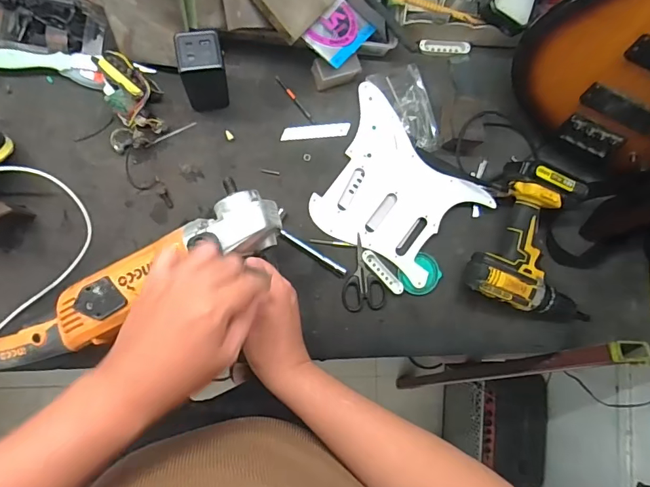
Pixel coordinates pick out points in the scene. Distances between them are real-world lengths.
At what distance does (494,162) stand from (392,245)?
0.221 meters

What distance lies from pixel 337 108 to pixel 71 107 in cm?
37.6

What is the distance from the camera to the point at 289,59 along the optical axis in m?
0.665

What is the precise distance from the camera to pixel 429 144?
686 mm

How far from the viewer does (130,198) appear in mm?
627

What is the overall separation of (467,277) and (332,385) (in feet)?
1.068

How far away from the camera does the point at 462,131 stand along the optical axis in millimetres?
642

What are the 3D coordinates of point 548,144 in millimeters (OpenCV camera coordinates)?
(363, -160, 721)

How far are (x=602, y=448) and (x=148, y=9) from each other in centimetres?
128.4

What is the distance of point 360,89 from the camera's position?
661 millimetres

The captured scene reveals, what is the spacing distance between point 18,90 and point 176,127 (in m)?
0.214

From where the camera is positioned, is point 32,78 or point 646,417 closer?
point 32,78

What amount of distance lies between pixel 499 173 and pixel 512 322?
0.239 m

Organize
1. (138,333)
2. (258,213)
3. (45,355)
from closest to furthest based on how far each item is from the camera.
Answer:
(138,333) → (258,213) → (45,355)

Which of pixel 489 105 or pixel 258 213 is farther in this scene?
pixel 489 105

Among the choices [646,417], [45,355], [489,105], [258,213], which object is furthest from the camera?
[646,417]

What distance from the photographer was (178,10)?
0.537 meters

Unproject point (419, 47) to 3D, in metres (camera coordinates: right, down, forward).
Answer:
(0.147, -0.305, 0.690)

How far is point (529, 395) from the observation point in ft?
4.168

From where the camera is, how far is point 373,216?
675 millimetres

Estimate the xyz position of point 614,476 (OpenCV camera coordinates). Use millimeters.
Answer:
(671, 540, 1031)

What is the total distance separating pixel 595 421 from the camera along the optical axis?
1082mm

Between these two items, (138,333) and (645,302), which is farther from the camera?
(645,302)
